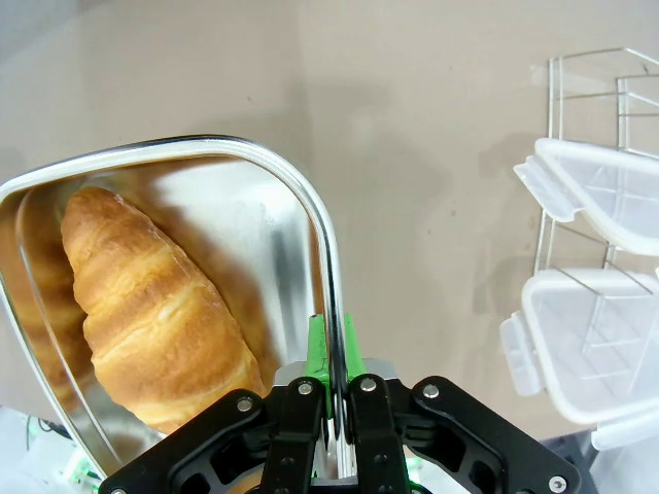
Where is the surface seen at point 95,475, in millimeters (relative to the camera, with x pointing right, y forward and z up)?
(-502, 590, -470)

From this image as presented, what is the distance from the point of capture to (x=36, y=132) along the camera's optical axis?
287mm

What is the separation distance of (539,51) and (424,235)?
0.20 m

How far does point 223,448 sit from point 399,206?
0.26 meters

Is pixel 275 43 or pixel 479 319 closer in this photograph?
pixel 275 43

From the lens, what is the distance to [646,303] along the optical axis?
265mm

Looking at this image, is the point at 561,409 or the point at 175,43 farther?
the point at 175,43

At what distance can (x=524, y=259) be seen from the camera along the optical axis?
0.32m

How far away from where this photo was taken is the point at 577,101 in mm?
272

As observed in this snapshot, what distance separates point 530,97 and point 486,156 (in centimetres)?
7.1

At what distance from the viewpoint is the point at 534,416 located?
0.38 meters

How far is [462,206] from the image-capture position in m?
0.31

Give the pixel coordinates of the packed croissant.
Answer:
(155, 298)

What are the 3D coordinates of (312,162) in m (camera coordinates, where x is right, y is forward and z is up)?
(-0.014, 0.299, 0.077)

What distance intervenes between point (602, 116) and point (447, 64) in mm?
168

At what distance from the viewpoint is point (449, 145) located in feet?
0.96

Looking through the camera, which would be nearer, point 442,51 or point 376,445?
point 376,445

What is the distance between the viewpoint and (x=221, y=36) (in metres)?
0.27
